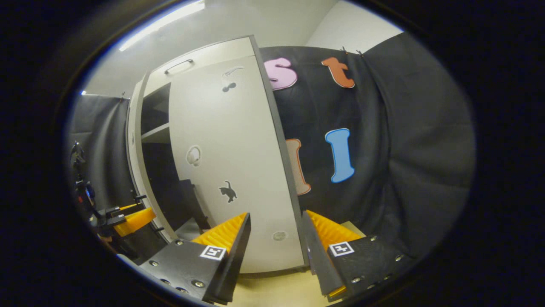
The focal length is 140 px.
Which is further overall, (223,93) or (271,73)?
(271,73)

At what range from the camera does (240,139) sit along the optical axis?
0.936ft

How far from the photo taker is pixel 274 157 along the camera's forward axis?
0.975 feet

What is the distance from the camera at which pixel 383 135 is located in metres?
0.598

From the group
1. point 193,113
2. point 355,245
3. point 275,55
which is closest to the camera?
point 355,245

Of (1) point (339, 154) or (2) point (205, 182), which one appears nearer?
(2) point (205, 182)

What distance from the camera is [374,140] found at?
60.0 cm

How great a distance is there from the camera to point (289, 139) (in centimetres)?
59.9

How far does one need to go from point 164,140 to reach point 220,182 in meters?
0.439

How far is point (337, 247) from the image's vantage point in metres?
0.062

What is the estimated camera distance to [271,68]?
22.48 inches

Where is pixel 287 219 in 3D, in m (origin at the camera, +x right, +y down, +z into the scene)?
(0.035, 0.178, 0.307)

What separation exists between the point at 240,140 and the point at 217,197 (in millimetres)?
156

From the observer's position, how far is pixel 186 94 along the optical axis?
0.265 metres

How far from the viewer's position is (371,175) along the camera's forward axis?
0.624 metres

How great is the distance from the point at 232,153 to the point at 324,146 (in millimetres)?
456

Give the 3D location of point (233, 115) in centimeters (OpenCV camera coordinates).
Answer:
(-9.0, -10.3, 28.1)

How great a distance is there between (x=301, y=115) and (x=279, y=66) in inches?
13.31

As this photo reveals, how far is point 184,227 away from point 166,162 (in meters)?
0.343

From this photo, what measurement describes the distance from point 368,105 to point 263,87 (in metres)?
0.641

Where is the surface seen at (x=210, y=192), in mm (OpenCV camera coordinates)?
(-145, 94, 280)

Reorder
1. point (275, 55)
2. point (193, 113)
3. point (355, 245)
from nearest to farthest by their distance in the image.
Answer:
point (355, 245) < point (193, 113) < point (275, 55)
